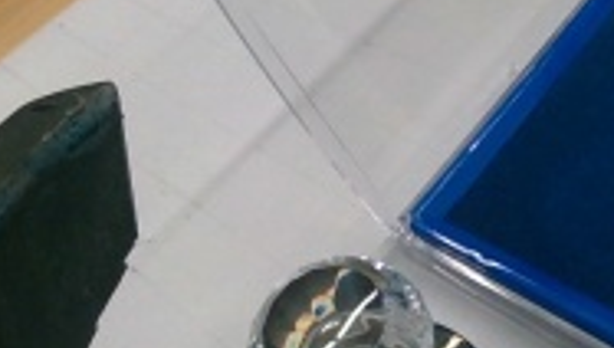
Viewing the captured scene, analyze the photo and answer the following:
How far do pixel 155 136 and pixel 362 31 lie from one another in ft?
0.371

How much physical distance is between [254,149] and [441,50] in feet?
0.259

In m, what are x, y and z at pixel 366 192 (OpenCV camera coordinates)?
(0.017, 0.005, 0.202)

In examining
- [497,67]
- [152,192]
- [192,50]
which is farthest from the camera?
[192,50]

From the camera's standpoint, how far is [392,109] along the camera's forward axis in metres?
0.206

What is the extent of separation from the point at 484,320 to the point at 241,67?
146mm

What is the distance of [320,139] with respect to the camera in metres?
0.190

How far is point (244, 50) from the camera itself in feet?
0.962

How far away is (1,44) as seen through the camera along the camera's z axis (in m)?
0.381

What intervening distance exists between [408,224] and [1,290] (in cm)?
14.0

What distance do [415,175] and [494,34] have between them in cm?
5.8

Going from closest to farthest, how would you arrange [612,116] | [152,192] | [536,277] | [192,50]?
[536,277], [612,116], [152,192], [192,50]

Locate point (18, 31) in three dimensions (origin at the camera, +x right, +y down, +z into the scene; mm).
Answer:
(-151, -75, 384)

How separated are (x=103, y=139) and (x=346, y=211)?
5.49 inches

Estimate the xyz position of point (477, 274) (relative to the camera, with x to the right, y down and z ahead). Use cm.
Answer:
(4.6, 2.7, 18.8)

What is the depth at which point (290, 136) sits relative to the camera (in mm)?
257

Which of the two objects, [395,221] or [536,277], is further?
[395,221]

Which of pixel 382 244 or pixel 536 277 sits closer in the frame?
pixel 536 277

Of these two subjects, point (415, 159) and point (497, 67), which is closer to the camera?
point (415, 159)

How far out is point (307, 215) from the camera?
233 millimetres

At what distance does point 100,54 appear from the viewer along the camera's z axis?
0.321 meters

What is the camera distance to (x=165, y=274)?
0.236m

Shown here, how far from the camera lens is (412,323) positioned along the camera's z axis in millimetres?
124
